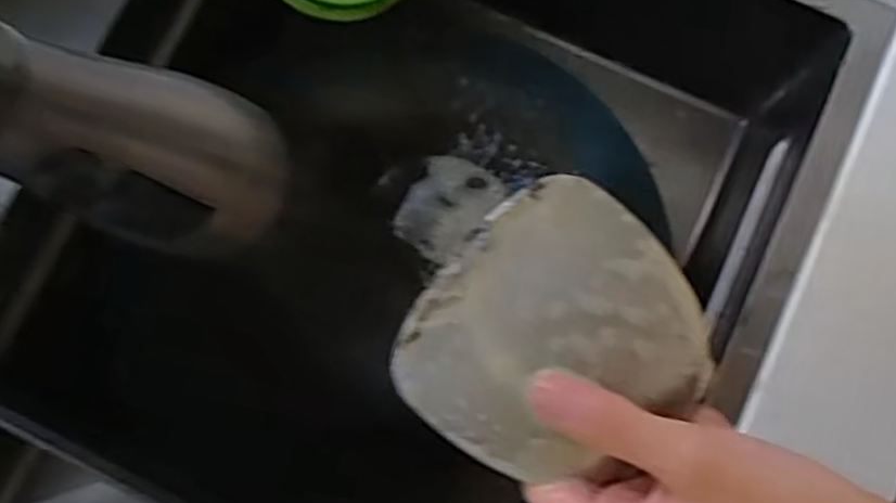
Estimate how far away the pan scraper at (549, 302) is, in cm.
28.5
